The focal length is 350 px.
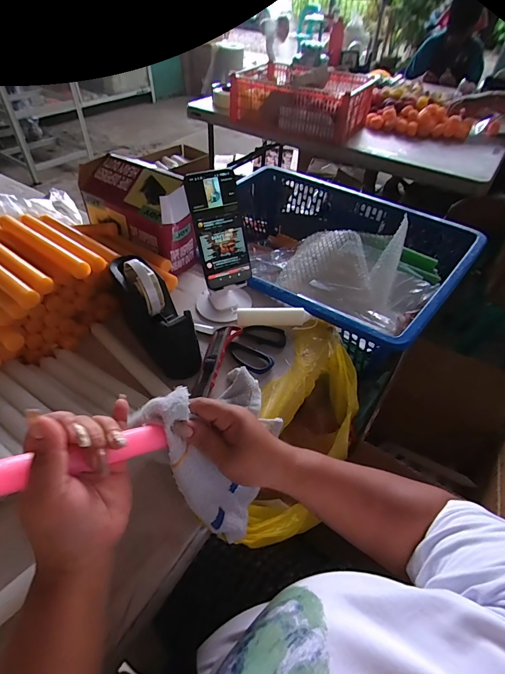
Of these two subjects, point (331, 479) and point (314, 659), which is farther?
point (331, 479)

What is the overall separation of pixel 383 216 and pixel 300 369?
0.514 meters

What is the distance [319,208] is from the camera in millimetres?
931

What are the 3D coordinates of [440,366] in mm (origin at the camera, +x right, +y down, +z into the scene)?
(432, 69, 796)

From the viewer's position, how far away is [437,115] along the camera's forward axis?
4.402 feet

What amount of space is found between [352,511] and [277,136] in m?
1.355

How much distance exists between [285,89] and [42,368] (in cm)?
121.1

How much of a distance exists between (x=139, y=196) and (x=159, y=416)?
0.455m

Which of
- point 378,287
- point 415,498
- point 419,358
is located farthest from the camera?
point 419,358

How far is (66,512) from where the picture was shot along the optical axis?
231 mm

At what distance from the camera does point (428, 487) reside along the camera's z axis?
1.206ft

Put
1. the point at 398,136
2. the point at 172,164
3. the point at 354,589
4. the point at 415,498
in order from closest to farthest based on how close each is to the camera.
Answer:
1. the point at 354,589
2. the point at 415,498
3. the point at 398,136
4. the point at 172,164

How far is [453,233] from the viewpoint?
2.433 ft

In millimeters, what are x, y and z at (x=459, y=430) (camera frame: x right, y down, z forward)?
(483, 218, 810)

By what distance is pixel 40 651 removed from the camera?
21.9cm

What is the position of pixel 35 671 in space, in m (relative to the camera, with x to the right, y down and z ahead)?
(-0.135, 0.208, 0.215)

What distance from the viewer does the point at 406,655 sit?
192mm

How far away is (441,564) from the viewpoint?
27.7 cm

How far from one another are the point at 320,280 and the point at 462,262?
0.263 meters

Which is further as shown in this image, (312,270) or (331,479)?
(312,270)

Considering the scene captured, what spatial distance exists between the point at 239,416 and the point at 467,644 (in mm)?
209

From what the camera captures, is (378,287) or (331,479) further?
(378,287)

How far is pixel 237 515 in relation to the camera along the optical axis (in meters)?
0.376
